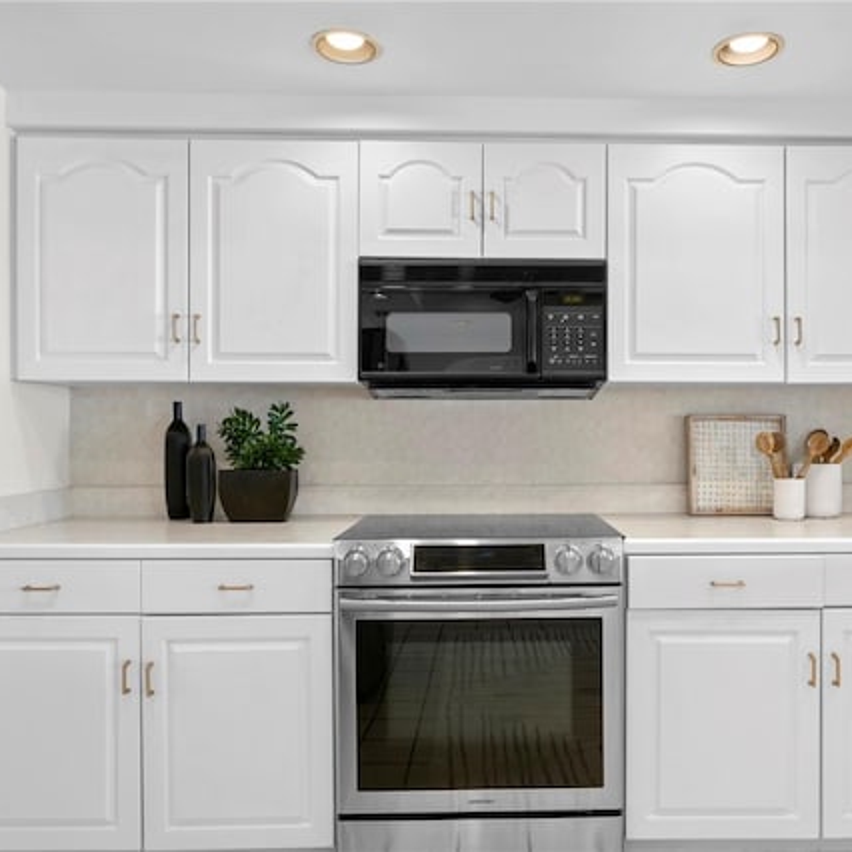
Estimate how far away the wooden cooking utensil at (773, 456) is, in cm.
265.0
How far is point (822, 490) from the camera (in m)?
2.63
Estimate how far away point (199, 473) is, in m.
2.49
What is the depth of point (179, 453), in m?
2.56
